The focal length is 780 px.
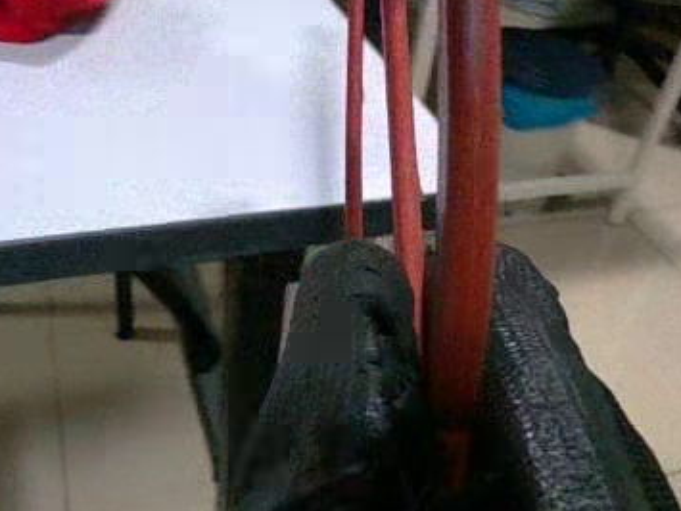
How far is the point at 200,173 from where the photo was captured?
0.867ft

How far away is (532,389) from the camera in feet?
0.20

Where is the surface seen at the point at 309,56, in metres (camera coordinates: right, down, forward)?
(-0.014, -0.087, 0.334)

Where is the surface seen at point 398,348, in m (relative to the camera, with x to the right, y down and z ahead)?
(0.005, 0.008, 0.066)

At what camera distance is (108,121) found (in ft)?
0.92

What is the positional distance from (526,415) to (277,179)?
0.21m

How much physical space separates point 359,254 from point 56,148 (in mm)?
212

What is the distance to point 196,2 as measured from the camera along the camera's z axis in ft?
1.20

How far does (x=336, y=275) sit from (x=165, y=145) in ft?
0.69

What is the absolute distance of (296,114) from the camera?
297mm

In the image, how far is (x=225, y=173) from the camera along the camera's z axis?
0.871 feet

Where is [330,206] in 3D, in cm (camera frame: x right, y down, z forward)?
(-0.4, -1.6, 25.9)

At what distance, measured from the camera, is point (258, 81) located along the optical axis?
31.4 cm

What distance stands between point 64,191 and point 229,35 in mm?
128

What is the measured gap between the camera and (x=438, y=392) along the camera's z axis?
6.5 cm

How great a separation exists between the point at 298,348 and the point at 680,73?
1413 mm

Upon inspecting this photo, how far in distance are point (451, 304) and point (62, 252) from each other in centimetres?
19.8

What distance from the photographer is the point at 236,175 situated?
265mm
